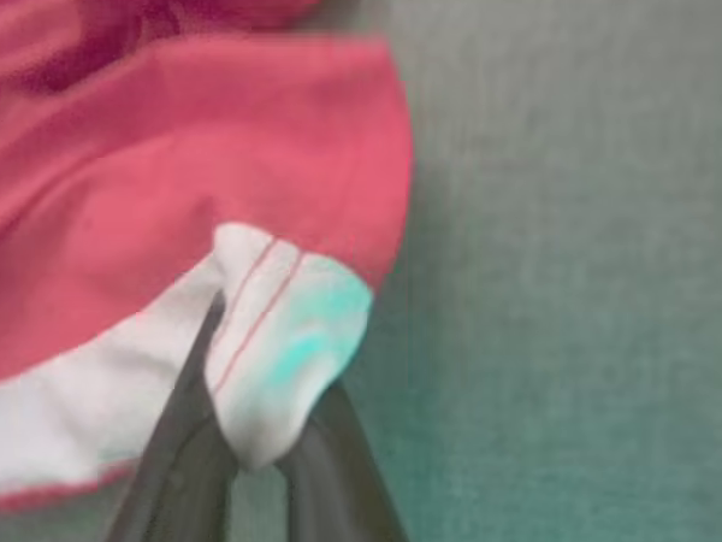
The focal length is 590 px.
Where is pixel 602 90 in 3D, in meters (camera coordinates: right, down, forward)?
(0.062, -0.047, 0.165)

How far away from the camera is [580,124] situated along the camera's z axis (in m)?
0.16

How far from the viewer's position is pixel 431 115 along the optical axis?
0.18 m

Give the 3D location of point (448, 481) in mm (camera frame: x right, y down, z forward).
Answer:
(20, 49, 145)

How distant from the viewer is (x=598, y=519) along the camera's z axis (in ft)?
0.44

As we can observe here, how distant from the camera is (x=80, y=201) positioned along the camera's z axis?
0.17 meters

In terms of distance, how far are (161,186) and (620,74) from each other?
12.5 cm

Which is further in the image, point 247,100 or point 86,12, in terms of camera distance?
point 86,12

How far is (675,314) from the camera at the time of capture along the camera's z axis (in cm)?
14.1

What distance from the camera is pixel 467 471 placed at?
5.66 inches

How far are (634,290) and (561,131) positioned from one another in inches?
1.80

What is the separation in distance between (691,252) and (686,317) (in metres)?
0.01

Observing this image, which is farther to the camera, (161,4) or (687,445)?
(161,4)

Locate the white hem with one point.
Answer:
(264, 373)

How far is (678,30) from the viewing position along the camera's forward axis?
0.542 ft

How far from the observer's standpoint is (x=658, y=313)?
142 mm

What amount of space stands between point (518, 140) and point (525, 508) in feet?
0.30

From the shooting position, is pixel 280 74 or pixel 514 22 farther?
pixel 514 22
